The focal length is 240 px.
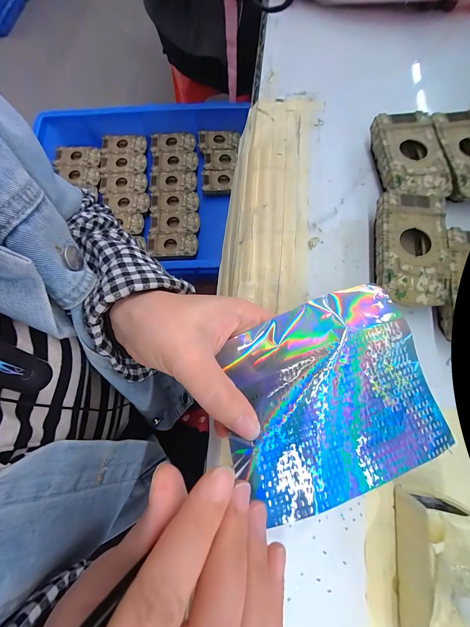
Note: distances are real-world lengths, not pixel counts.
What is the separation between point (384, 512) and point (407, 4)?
54.7 centimetres

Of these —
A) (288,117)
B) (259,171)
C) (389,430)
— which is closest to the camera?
(389,430)

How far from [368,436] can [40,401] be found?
197 mm

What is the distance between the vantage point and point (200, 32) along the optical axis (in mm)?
530

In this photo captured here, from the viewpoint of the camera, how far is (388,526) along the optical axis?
0.540ft

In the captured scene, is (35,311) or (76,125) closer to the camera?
(35,311)

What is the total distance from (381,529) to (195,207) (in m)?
0.527

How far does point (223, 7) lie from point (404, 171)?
519mm

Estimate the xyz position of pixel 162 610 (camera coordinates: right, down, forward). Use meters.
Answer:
(-0.023, 0.094, 0.077)

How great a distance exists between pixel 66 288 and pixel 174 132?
53.9 centimetres

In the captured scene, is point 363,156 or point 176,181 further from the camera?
point 176,181

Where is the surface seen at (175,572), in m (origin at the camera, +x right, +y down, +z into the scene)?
(-0.020, 0.087, 0.082)

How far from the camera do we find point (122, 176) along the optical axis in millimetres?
526

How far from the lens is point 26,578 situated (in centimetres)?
14.0

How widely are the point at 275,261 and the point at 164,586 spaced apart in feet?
0.655

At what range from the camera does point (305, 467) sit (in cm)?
12.7

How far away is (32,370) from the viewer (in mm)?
138

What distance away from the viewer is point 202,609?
0.082 metres

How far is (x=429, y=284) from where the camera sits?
0.188 metres

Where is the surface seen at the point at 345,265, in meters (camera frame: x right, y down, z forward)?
(0.101, -0.044, 0.220)

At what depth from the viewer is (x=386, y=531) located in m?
0.164

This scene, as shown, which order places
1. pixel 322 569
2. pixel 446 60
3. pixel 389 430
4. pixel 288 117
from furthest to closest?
pixel 446 60 > pixel 288 117 > pixel 322 569 > pixel 389 430
